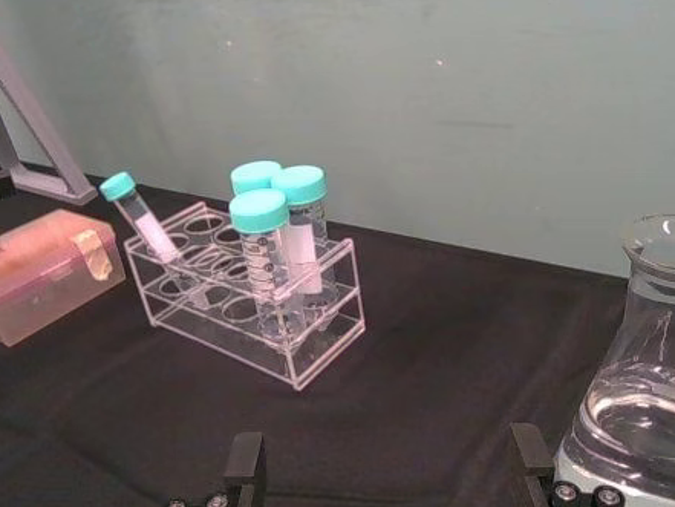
Operator: What's the straight distance from the surface at column 450, row 428 over to the surface at column 250, row 467?
Robot: That's roughly 22.6 cm.
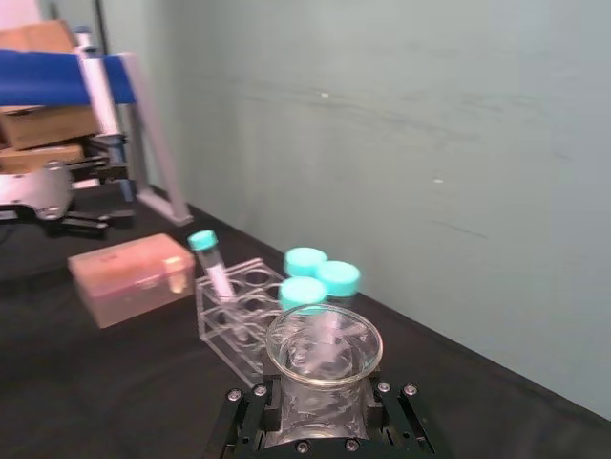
Operator: What's the straight distance from the surface at column 55, row 92 over to the surface at column 369, row 22?
Robot: That's roughly 58.5 cm.
